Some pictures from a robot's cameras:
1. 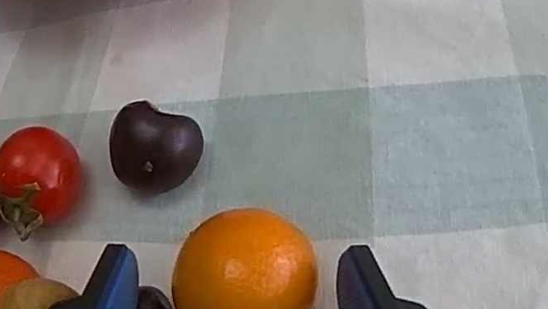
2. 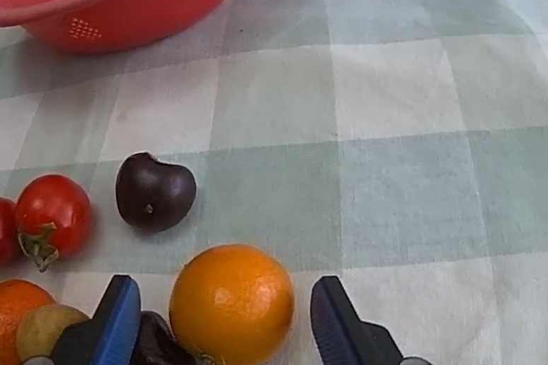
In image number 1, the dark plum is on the left.
